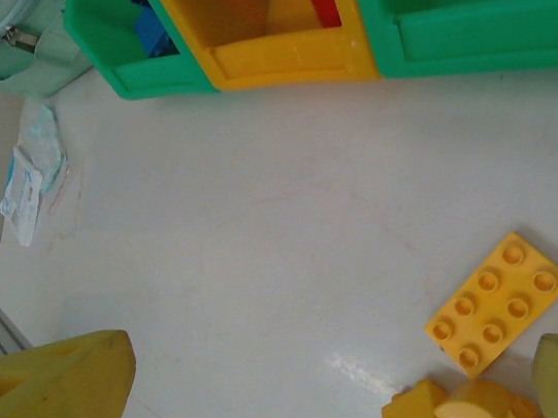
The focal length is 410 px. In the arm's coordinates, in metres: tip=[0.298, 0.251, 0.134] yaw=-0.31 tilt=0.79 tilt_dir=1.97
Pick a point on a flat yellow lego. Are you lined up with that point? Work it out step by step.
Flat yellow lego: pixel (499, 304)
Going straight down, the gripper lands at: (465, 302)
Gap right in the picture ≈ 0.014 m
Gap up in the picture ≈ -0.001 m
Picture right, in the arm's axes = (cos(yaw), sin(yaw)) = (cos(-0.31), sin(-0.31)) = (0.952, -0.305)
Picture up, in the arm's axes = (-sin(yaw), cos(yaw)) = (0.305, 0.952)
Move = gap right × picture right + gap up × picture up = 0.014 × (0.952, -0.305) + (-0.001) × (0.305, 0.952) = (0.013, -0.005) m
Goal = tip + move = (0.298, 0.251) + (0.013, -0.005) = (0.311, 0.246) m
Distance to move = √(0.013² + (-0.005)²) = 0.014 m
Lined up (within 0.02 m)? 0.014 < 0.02, so yes
